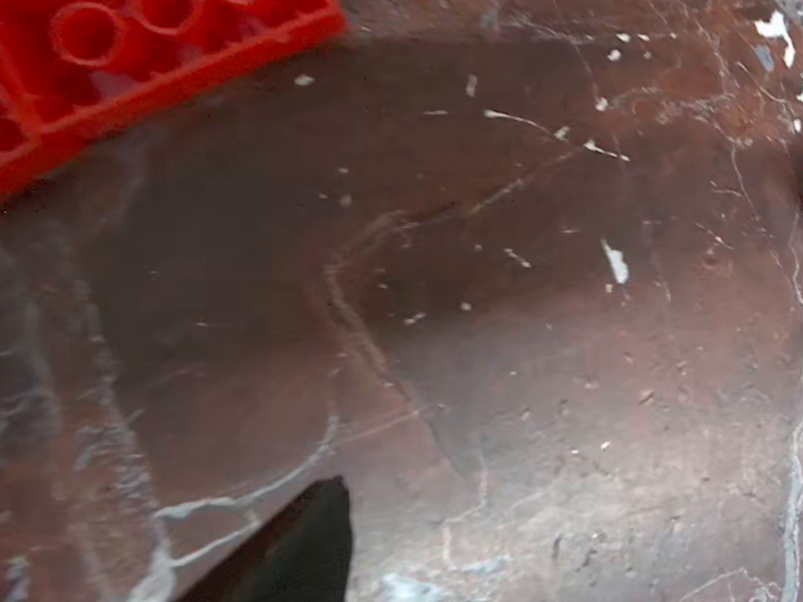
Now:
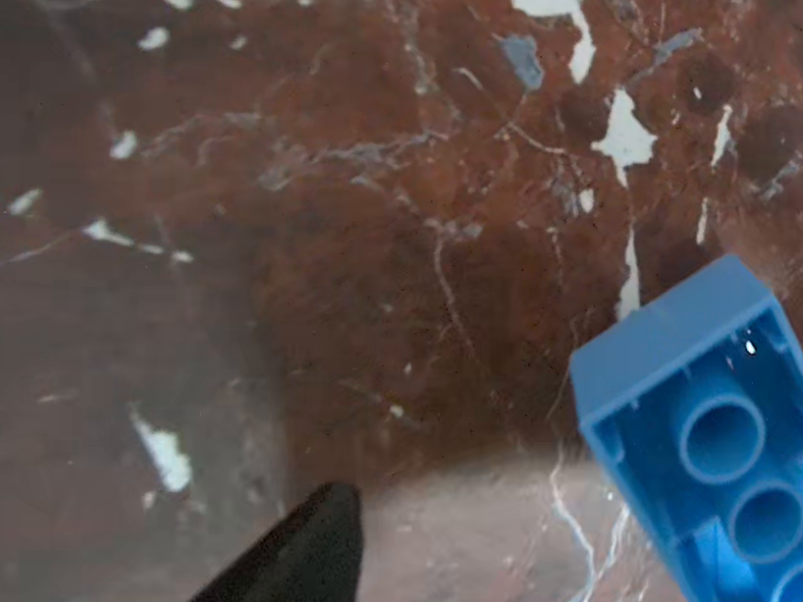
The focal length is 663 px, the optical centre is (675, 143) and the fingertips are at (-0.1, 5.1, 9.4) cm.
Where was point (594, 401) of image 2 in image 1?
out of view
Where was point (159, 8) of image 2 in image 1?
[616, 41]
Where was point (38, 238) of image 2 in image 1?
[566, 149]
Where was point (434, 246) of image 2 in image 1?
[731, 150]
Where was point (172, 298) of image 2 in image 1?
[620, 179]
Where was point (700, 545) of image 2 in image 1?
out of view
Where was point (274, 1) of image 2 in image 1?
[661, 36]
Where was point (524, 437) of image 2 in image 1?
[778, 255]
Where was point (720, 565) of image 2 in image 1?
out of view
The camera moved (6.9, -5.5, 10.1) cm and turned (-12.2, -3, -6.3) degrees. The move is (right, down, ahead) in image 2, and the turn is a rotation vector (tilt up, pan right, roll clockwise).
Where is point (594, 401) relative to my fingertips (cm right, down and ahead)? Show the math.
Same point in image 1: out of view, so can't triangulate
Estimated depth ≈ 9.2 cm
Right of the camera ≈ -1.1 cm
Down from the camera ≈ 3.4 cm
Offset = (right, down, depth) - fingertips = (-1.1, 3.4, 9.2) - (-0.1, 5.1, 9.4) = (-1.0, -1.7, -0.2) cm
Between the fingers? maybe
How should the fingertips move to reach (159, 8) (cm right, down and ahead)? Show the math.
Same point in image 1: (616, 41)
Lens distortion: small
Without the rotation = (616, 41) rotated by (12.2, 3, 6.3) degrees = (669, -114)
Disparity in x = 669 - 159 = 510 px
Pixels from centre = 669 - 675 = -6 px
Depth = (focal length * move right - pixels from centre * move ahead) / disparity = (663 * 6.9 - (-6) * 10.1) / 510 = (4574.7 - (-60.6)) / 510 = 4635.3 / 510 = 9.1 cm
Right of the camera ≈ -7.1 cm
Down from the camera ≈ -1.7 cm
Offset = (right, down, depth) - fingertips = (-7.1, -1.7, 9.1) - (-0.1, 5.1, 9.4) = (-7.0, -6.8, -0.3) cm
Between the fingers? no
